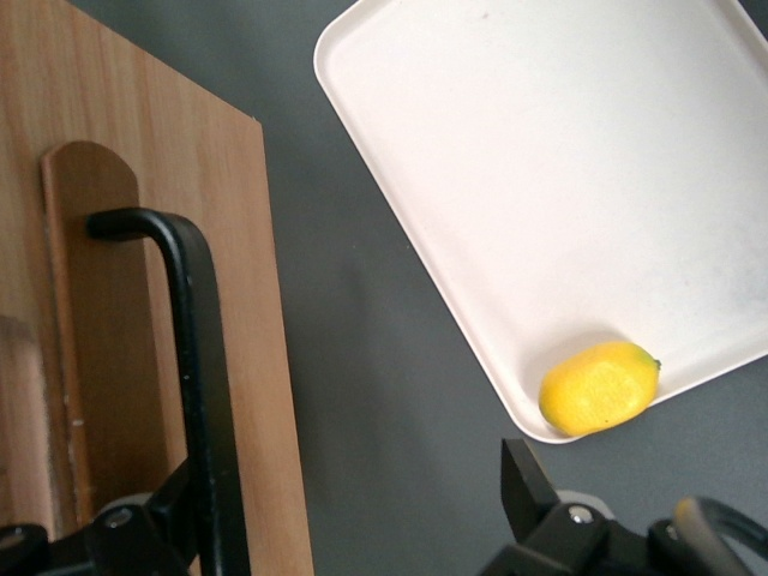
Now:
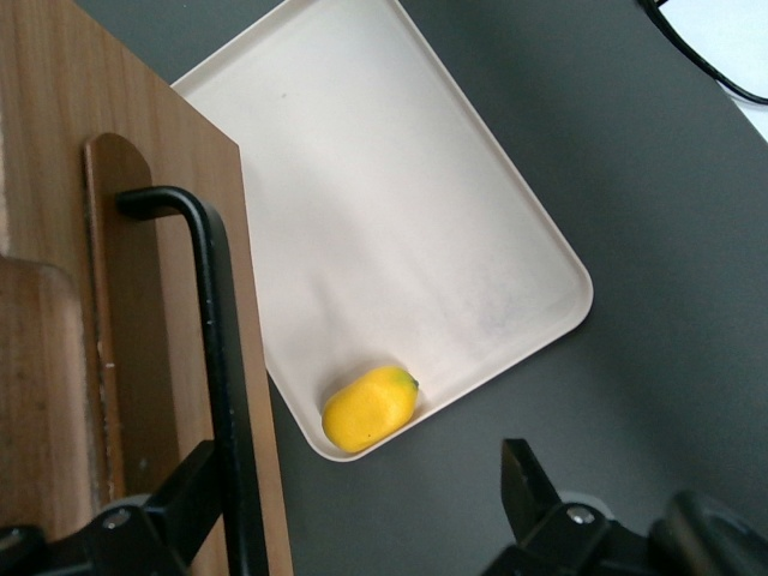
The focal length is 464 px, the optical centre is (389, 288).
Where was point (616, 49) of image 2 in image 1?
out of view
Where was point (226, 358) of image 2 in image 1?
moved
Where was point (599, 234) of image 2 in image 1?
out of view
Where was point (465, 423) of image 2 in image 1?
[703, 409]
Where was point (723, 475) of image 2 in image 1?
out of view
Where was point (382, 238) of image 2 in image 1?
[608, 189]
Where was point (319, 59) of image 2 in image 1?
out of view
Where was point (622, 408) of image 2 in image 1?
out of view
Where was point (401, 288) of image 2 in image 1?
[630, 250]
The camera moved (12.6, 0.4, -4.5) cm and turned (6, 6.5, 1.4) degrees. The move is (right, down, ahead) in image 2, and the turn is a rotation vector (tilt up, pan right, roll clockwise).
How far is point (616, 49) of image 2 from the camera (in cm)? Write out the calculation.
In image 1: out of view, so can't triangulate
Depth ≈ 38.3 cm
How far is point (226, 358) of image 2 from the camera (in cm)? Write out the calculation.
In image 1: it moved, so can't triangulate
Depth ≈ 14.0 cm
